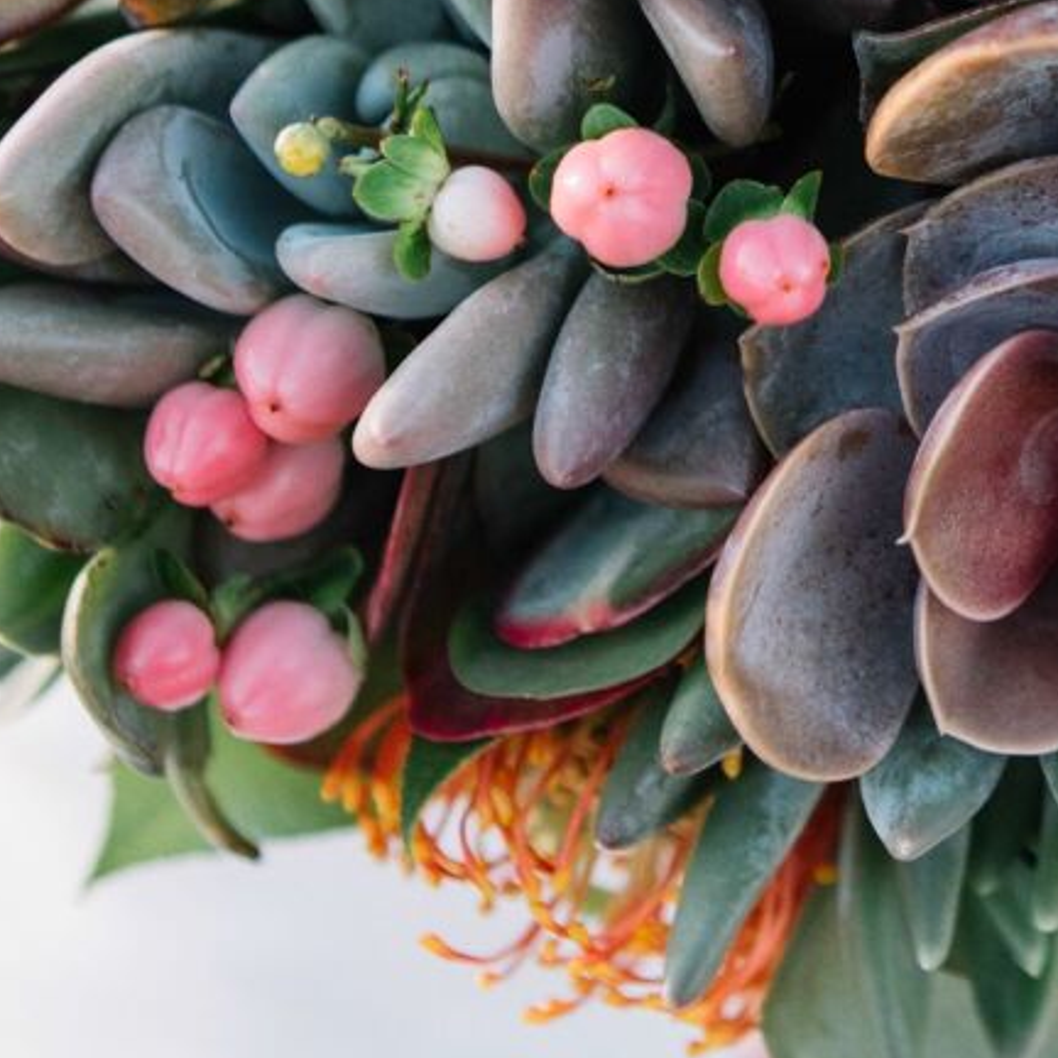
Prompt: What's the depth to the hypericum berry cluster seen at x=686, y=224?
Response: about 50.7cm

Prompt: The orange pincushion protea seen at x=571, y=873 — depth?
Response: about 54.6cm

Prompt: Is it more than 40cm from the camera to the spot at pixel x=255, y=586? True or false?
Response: true

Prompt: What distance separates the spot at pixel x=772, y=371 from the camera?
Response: about 50.1cm

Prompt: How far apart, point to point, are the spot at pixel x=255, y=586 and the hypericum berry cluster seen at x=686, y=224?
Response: about 7.3cm

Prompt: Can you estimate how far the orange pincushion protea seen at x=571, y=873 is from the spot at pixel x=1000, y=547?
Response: about 9.5cm

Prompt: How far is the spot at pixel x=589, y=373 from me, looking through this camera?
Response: about 50.0cm

